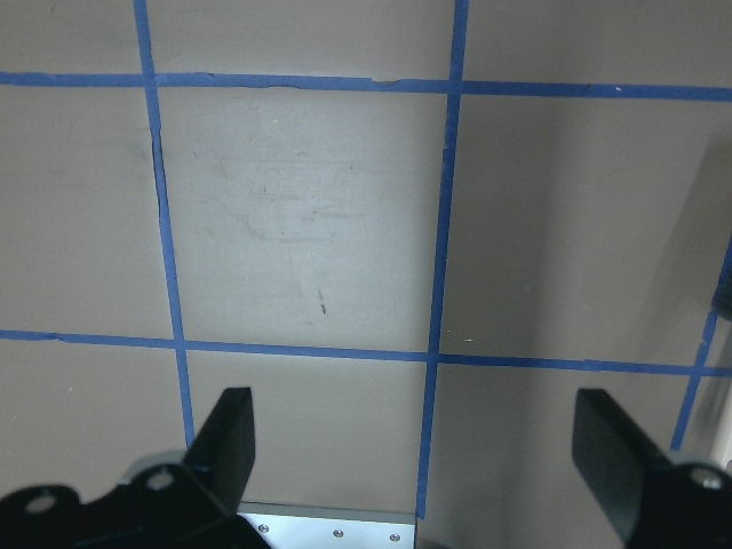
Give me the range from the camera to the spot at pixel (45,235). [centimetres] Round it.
I'd say 47 centimetres.
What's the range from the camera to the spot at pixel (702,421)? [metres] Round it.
Roughly 0.50 metres from the viewpoint.
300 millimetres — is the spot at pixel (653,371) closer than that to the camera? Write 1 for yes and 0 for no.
0
